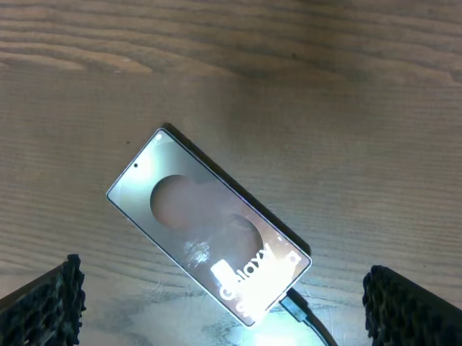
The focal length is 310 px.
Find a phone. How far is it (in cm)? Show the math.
Position in the image: (206, 226)
Edges: (134, 160), (286, 294)
Apparent span = √((286 - 134)² + (294 - 160)²) = 203 px
True span ≈ 16.3 cm
Distance = focal length · true span / apparent span = 310 · 16.3 / 203 = 24.9 cm
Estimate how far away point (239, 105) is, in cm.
25.7
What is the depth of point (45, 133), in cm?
27.5
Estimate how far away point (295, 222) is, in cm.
25.2
